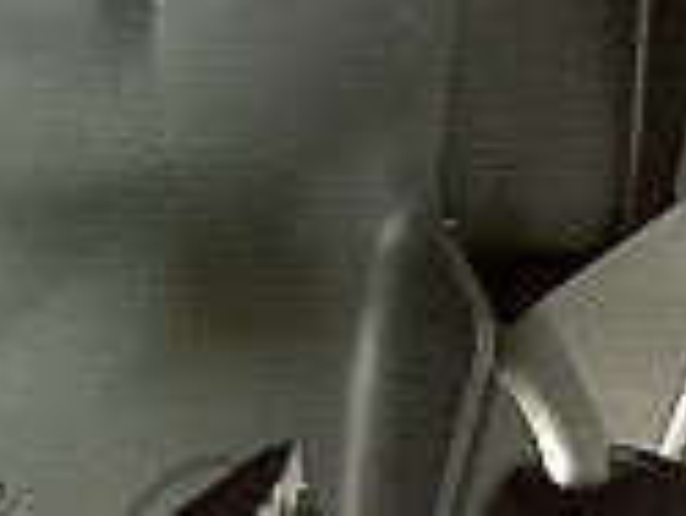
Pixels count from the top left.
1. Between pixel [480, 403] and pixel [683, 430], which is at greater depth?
Farther: pixel [480, 403]
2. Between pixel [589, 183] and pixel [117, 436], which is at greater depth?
Farther: pixel [589, 183]
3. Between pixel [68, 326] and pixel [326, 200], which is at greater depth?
Farther: pixel [326, 200]
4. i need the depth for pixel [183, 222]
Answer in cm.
The camera is 17.8 cm from pixel [183, 222].
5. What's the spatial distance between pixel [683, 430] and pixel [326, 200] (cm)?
About 15.0 cm, straight-line.
